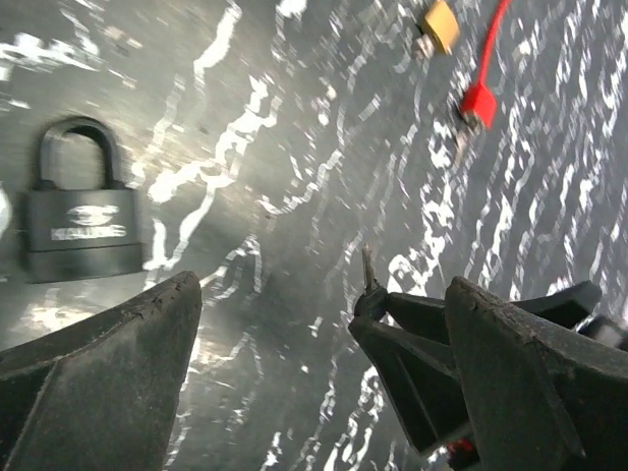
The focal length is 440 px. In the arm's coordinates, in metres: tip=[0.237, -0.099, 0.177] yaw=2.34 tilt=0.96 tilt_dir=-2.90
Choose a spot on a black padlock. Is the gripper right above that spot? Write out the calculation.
Black padlock: pixel (82, 234)
Going straight down, the gripper lands at: (173, 239)
Error right in the image ~ -0.055 m
Error up in the image ~ 0.008 m
Image right, in the arm's axes = (cos(yaw), sin(yaw)) = (cos(2.34), sin(2.34)) = (-0.696, 0.718)
Image up, in the arm's axes = (-sin(yaw), cos(yaw)) = (-0.718, -0.696)
Move = error right * image right + error up * image up = -0.055 * (-0.696, 0.718) + 0.008 * (-0.718, -0.696) = (0.033, -0.045) m
Target = tip + move = (0.237, -0.099) + (0.033, -0.045) = (0.270, -0.144) m
Distance to move = sqrt(0.033**2 + (-0.045)**2) = 0.056 m
Lined up (within 0.02 m)? 0.056 >= 0.02, so no
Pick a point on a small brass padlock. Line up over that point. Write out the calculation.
Small brass padlock: pixel (439, 25)
Going straight down, the gripper lands at: (173, 239)
Error right in the image ~ 0.228 m
Error up in the image ~ 0.176 m
Image right, in the arm's axes = (cos(yaw), sin(yaw)) = (cos(2.34), sin(2.34)) = (-0.696, 0.718)
Image up, in the arm's axes = (-sin(yaw), cos(yaw)) = (-0.718, -0.696)
Move = error right * image right + error up * image up = 0.228 * (-0.696, 0.718) + 0.176 * (-0.718, -0.696) = (-0.285, 0.041) m
Target = tip + move = (0.237, -0.099) + (-0.285, 0.041) = (-0.048, -0.058) m
Distance to move = sqrt((-0.285)**2 + 0.041**2) = 0.288 m
Already lined up (within 0.02 m)? 0.288 >= 0.02, so no
